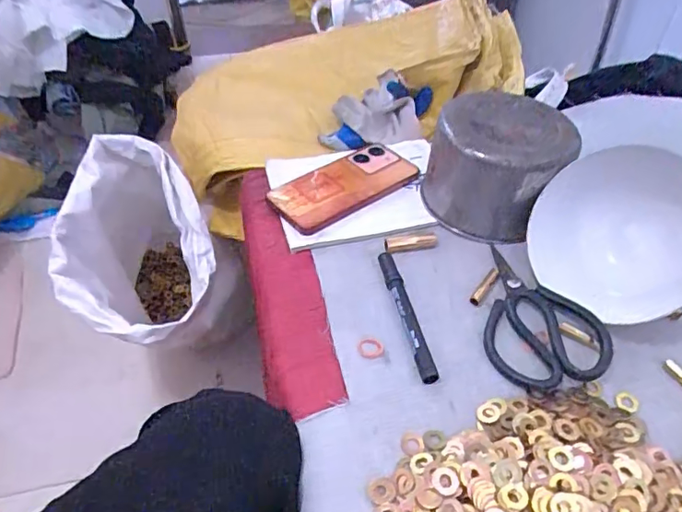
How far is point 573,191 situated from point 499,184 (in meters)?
0.061

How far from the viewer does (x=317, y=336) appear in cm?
42.2

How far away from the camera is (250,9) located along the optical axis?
1.607 meters

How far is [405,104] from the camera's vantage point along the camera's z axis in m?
0.744

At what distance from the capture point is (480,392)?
0.393 meters

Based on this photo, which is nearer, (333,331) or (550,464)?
(550,464)

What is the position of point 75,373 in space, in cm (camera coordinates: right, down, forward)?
(-45.9, 20.3, 89.2)

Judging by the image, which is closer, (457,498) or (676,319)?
(457,498)

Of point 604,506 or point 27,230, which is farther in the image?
point 27,230

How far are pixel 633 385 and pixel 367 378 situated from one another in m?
0.203

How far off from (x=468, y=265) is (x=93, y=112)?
89.8 centimetres

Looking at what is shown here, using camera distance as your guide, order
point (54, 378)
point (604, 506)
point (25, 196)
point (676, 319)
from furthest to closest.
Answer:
point (25, 196), point (54, 378), point (676, 319), point (604, 506)

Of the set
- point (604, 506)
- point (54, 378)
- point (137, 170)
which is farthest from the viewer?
point (54, 378)

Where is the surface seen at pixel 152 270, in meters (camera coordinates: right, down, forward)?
(-0.357, 0.027, 0.980)

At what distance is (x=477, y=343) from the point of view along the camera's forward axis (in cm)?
42.7

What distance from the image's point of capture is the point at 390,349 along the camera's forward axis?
41.9 cm

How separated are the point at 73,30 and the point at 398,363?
0.847m

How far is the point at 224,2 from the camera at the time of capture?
153.0 cm

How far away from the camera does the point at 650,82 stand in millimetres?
806

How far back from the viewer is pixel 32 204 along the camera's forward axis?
3.441 feet

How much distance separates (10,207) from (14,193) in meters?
0.032

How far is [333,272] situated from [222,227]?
350mm

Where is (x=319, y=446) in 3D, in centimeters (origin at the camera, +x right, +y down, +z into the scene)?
(-1.5, 13.3, 36.1)
